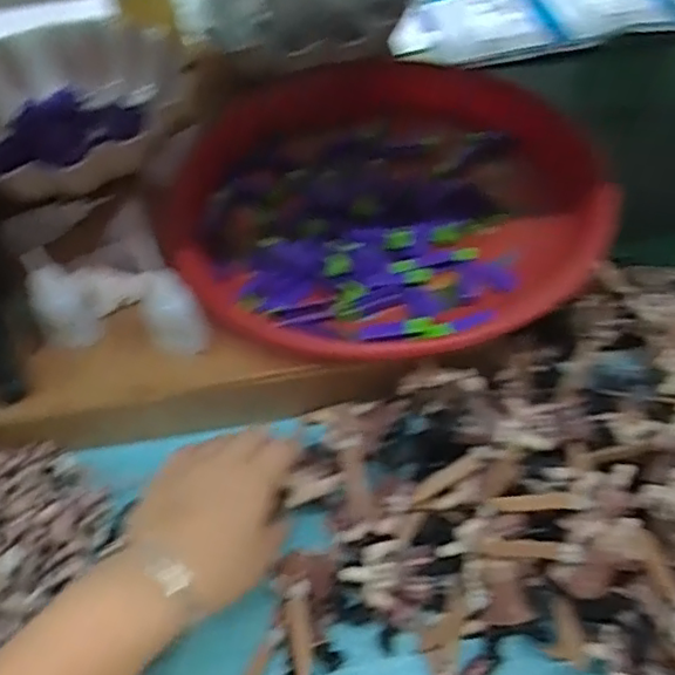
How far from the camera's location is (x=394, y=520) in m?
0.412

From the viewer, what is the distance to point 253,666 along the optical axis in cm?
40.0

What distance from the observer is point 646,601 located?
36.4 centimetres

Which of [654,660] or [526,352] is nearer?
[654,660]

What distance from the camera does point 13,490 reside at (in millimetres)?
426

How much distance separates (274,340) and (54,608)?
0.204m

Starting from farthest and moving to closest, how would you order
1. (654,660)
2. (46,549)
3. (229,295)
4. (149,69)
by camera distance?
1. (149,69)
2. (229,295)
3. (46,549)
4. (654,660)

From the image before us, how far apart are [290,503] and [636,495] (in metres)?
0.200

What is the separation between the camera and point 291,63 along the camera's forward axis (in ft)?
1.993

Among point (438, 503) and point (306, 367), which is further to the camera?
point (306, 367)

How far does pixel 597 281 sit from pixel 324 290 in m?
0.213

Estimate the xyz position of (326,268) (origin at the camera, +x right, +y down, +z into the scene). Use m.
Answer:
(-0.008, -0.047, 0.484)

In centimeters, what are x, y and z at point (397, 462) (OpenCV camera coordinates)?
(4.0, 8.2, 45.8)

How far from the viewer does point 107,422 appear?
478mm

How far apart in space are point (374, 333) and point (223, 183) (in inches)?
7.73

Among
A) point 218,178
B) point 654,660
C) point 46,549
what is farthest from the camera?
point 218,178

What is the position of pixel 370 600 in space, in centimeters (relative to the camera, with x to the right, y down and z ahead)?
(1.9, 14.9, 39.7)

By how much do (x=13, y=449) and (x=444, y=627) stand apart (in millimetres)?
300

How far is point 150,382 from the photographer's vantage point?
47.8 centimetres

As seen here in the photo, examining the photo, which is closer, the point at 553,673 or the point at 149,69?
the point at 553,673

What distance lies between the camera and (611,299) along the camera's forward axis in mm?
517

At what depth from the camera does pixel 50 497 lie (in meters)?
0.436

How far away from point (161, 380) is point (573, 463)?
0.271 m
